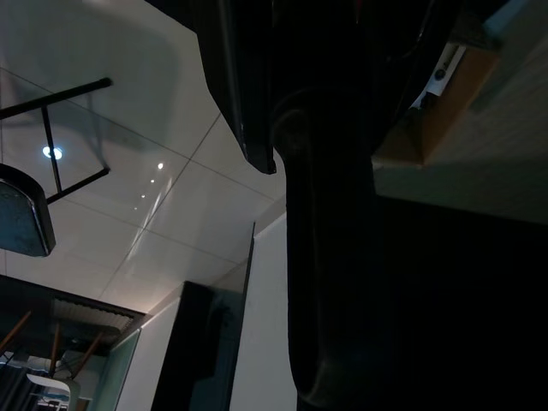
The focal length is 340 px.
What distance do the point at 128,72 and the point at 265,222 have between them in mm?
675

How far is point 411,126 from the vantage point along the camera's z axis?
89.1 cm

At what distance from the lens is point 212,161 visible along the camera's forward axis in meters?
1.144

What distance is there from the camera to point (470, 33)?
65.2cm

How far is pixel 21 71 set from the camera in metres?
0.917

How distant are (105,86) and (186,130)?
244mm

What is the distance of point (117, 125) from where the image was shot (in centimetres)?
104.6

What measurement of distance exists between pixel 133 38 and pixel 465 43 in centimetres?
74.5

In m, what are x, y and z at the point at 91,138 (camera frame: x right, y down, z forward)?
(-0.595, -0.237, 1.097)

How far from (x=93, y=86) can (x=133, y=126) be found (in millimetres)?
176

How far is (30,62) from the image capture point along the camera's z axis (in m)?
0.897

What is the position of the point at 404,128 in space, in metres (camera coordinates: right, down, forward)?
(0.345, -0.219, 0.898)

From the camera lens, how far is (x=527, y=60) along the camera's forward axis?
0.804 meters

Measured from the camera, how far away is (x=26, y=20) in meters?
0.822

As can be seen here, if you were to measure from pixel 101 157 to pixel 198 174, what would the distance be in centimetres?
33.5

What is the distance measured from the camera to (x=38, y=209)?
78.5 cm

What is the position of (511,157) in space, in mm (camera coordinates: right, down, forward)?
(719, -164, 1021)

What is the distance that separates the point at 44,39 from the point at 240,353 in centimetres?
103.2
